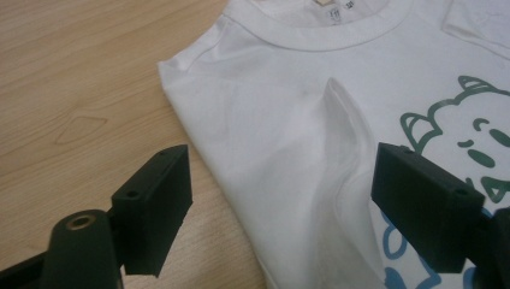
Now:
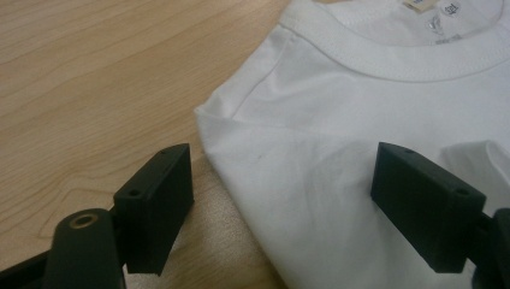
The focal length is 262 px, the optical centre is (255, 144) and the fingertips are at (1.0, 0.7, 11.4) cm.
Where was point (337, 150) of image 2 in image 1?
[252, 91]
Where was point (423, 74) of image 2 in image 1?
[319, 46]
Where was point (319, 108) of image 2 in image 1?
[244, 67]
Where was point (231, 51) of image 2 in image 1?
[190, 32]
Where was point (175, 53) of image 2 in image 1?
[150, 33]
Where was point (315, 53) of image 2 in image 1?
[244, 32]
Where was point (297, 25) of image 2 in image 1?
[232, 14]
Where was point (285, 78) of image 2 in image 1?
[223, 49]
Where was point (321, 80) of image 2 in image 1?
[248, 50]
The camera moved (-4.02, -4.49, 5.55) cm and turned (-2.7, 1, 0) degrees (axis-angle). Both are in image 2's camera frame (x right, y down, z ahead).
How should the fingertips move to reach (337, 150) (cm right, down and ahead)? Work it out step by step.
Same point in image 1: (252, 91)
Lens distortion: small
Without the rotation = (252, 91) rotated by (2.7, -1, 0) degrees = (247, 78)
Shift in x = 247 - 337 = -90 px
Pixels from centre = 247 - 255 = -8 px
Depth = (focal length * move right - pixels from centre * move ahead) / shift = (262 * (-4.02) - (-8) * 5.55) / (-90) = (-1053.24 - (-44.4)) / (-90) = -1008.84 / (-90) = 11.2 cm
Right of the camera = (x - centre x) * depth / focal length = (337 - 255) * 11.2 / 262 = 3.5 cm
Down from the camera = (y - centre y) * depth / focal length = (150 - 144) * 11.2 / 262 = 0.3 cm
From the fingertips = (right, down, depth) - fingertips = (3.5, 0.3, 11.2) - (1.0, 0.7, 11.4) = (2.5, -0.4, -0.2) cm
Between the fingers? maybe
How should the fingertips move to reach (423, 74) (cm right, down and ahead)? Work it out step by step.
Same point in image 1: (319, 46)
Lens distortion: small
Without the rotation = (319, 46) rotated by (2.7, -1, 0) degrees = (315, 32)
Shift in x = 315 - 423 = -108 px
Pixels from centre = 315 - 255 = 60 px
Depth = (focal length * move right - pixels from centre * move ahead) / shift = (262 * (-4.02) - 60 * 5.55) / (-108) = (-1053.24 - 333) / (-108) = -1386.24 / (-108) = 12.8 cm
Right of the camera = (x - centre x) * depth / focal length = (423 - 255) * 12.8 / 262 = 8.2 cm
Down from the camera = (y - centre y) * depth / focal length = (74 - 144) * 12.8 / 262 = -3.4 cm
From the fingertips = (right, down, depth) - fingertips = (8.2, -3.4, 12.8) - (1.0, 0.7, 11.4) = (7.2, -4.1, 1.4) cm
Between the fingers? no
